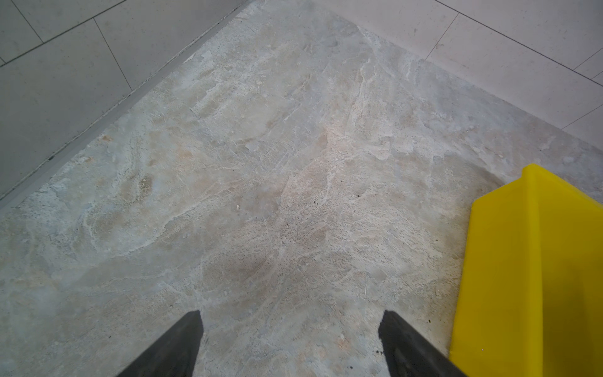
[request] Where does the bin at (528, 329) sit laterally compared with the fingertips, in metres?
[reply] Right by 0.181 m.
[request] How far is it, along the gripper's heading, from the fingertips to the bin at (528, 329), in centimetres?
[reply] Approximately 3.8 cm.
